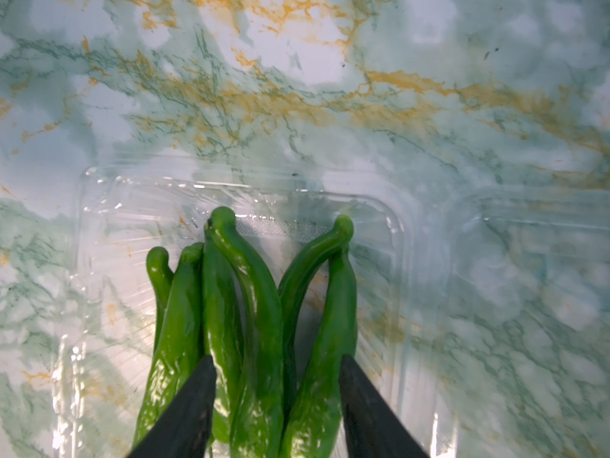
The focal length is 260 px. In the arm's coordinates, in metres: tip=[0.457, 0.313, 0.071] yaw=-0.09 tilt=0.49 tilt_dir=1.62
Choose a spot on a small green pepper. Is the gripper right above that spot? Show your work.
Small green pepper: pixel (221, 312)
Where the gripper would land: (272, 351)
Error right in the picture ≈ -0.024 m
Error up in the picture ≈ 0.012 m
Picture right, in the arm's axes = (cos(yaw), sin(yaw)) = (cos(-0.09), sin(-0.09)) = (0.996, -0.090)
Picture up, in the arm's axes = (-sin(yaw), cos(yaw)) = (0.090, 0.996)
Move = error right × picture right + error up × picture up = -0.024 × (0.996, -0.090) + 0.012 × (0.090, 0.996) = (-0.023, 0.014) m
New position = tip + move = (0.457, 0.313) + (-0.023, 0.014) = (0.434, 0.327) m
Length of the move = √((-0.023)² + 0.014²) = 0.027 m
Lined up (within 0.02 m)? 0.027 ≥ 0.02, so no
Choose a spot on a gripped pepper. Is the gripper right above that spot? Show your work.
Gripped pepper: pixel (325, 245)
Where the gripper would land: (272, 351)
Error right in the picture ≈ 0.026 m
Error up in the picture ≈ 0.042 m
Picture right, in the arm's axes = (cos(yaw), sin(yaw)) = (cos(-0.09), sin(-0.09)) = (0.996, -0.090)
Picture up, in the arm's axes = (-sin(yaw), cos(yaw)) = (0.090, 0.996)
Move = error right × picture right + error up × picture up = 0.026 × (0.996, -0.090) + 0.042 × (0.090, 0.996) = (0.030, 0.039) m
New position = tip + move = (0.457, 0.313) + (0.030, 0.039) = (0.487, 0.352) m
Length of the move = √(0.030² + 0.039²) = 0.049 m
Lined up (within 0.02 m)? 0.049 ≥ 0.02, so no
